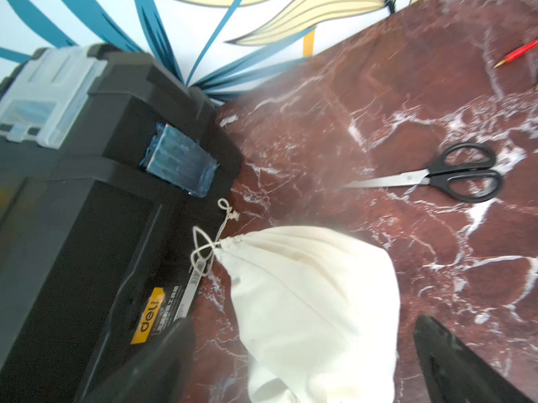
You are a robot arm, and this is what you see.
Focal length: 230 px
distance, fingertips to the small bag @ x=313, y=283 (metres): 0.08
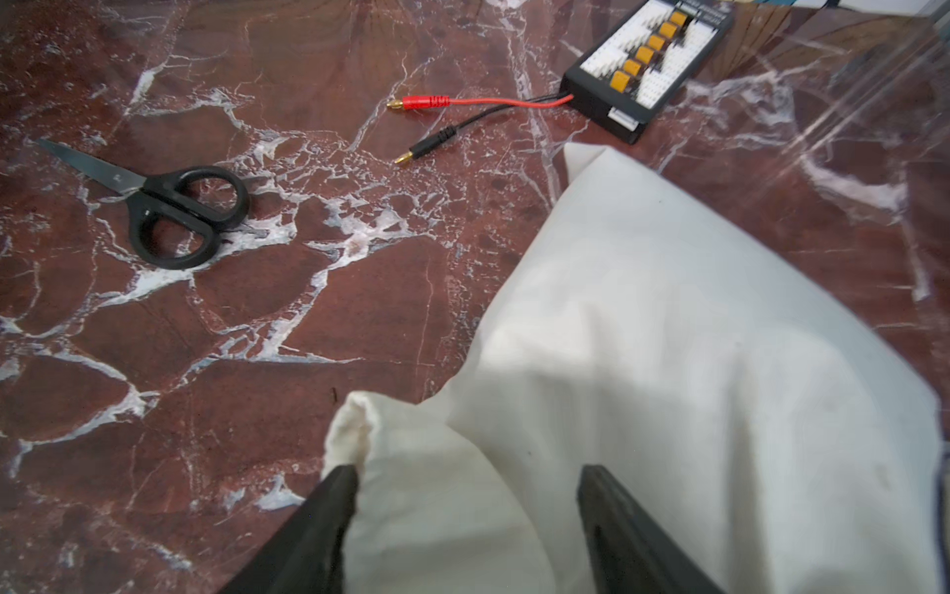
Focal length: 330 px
distance, fingertips to the black lead @ x=433, y=142 (metres): 0.20
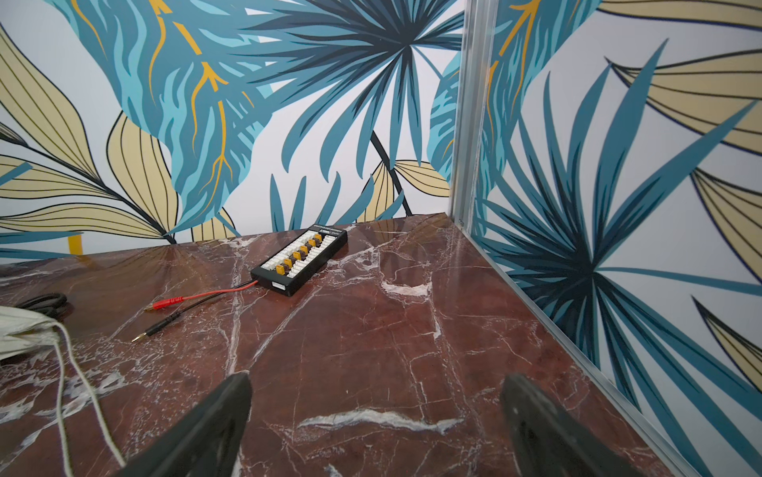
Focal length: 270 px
distance, fingertips to the connector board @ x=300, y=260 (metres): 0.31
